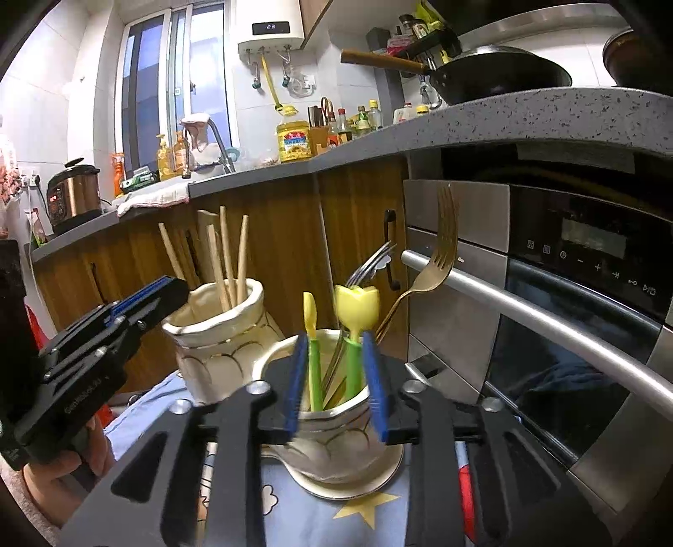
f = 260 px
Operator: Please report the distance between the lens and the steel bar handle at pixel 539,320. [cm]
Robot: 16.6cm
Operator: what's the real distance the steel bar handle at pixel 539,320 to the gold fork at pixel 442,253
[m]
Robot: 0.131m
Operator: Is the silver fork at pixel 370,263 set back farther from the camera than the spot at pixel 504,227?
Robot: no
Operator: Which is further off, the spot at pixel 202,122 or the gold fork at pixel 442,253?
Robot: the spot at pixel 202,122
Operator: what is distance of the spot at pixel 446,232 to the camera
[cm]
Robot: 12.4cm
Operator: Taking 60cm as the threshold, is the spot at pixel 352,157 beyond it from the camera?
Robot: no
